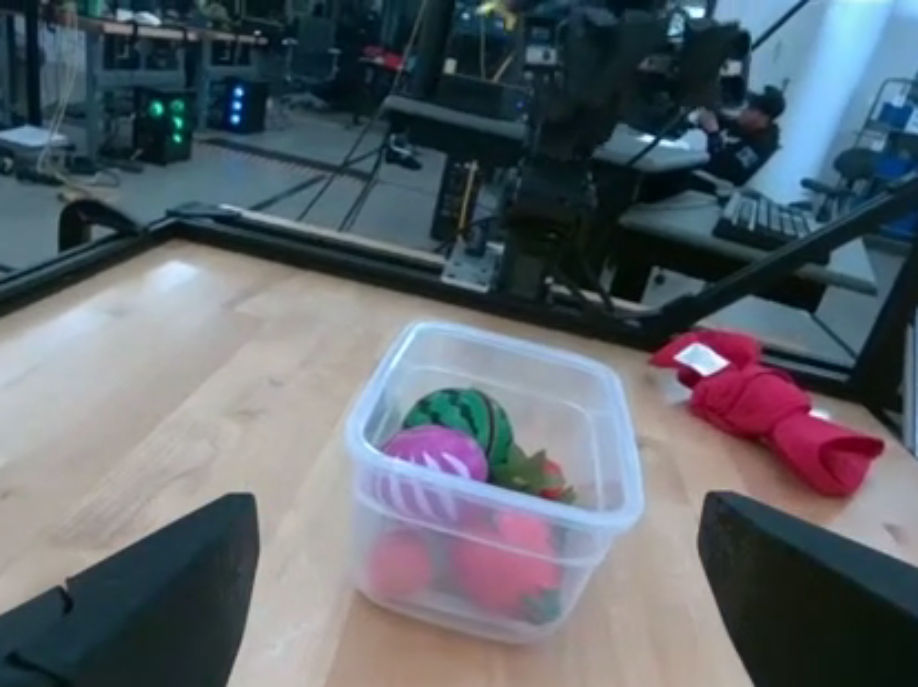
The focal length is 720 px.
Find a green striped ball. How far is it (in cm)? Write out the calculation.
Position in the image: (455, 408)
Opposite edges: (420, 399), (513, 441)
Size in pixels = √((513 − 420)² + (441 − 399)²) = 102 px
Physical size ≈ 5.5 cm
Depth = focal length × physical size ÷ size in pixels = 720 × 5.5 ÷ 102 = 38.8 cm
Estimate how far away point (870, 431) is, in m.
0.642
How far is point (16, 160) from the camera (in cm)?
344.5
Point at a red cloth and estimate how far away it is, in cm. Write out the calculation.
Position in the image: (748, 397)
Opposite edges: (677, 339), (859, 484)
Size in pixels = √((859 − 677)² + (484 − 339)²) = 233 px
Physical size ≈ 18.8 cm
Depth = focal length × physical size ÷ size in pixels = 720 × 18.8 ÷ 233 = 58.1 cm
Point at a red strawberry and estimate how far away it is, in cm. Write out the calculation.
Position in the image: (398, 564)
Opposite edges: (366, 562), (431, 562)
Size in pixels = 431 − 366 = 65 px
Physical size ≈ 2.9 cm
Depth = focal length × physical size ÷ size in pixels = 720 × 2.9 ÷ 65 = 32.1 cm
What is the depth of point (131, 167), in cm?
364.3
